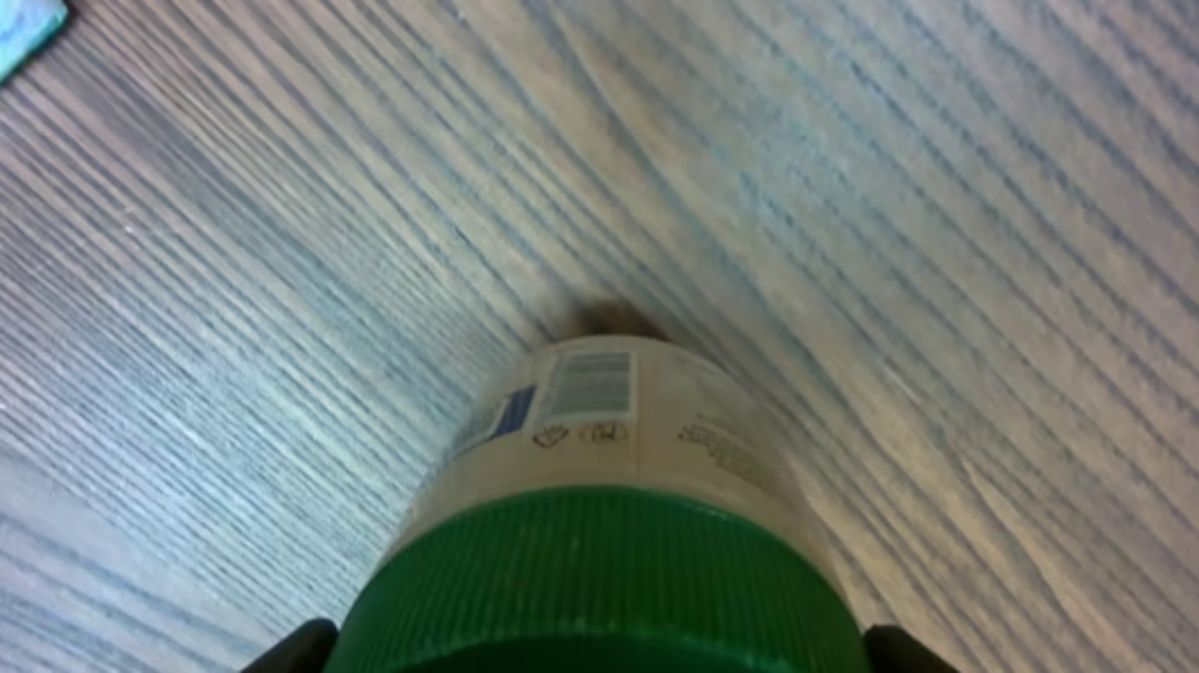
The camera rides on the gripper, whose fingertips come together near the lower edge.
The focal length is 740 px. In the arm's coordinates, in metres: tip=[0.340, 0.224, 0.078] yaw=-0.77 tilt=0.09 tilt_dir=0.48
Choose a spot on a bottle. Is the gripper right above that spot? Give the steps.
Bottle: pixel (583, 452)
Where the gripper would land: (614, 424)
Offset right in the image ≈ -0.005 m
Offset up in the image ≈ 0.028 m, after correcting for the viewing angle (in raw pixels, the point is below the landing spot)
Image right, in the arm's axes = (cos(yaw), sin(yaw)) = (cos(-0.77), sin(-0.77)) = (0.718, -0.696)
Image up, in the arm's axes = (-sin(yaw), cos(yaw)) = (0.696, 0.718)
Move = offset right · image right + offset up · image up = -0.005 · (0.718, -0.696) + 0.028 · (0.696, 0.718) = (0.016, 0.024) m
Target = tip + move = (0.340, 0.224) + (0.016, 0.024) = (0.356, 0.248) m
Distance to move = √(0.016² + 0.024²) = 0.029 m
Lined up (within 0.02 m)? 0.029 ≥ 0.02, so no
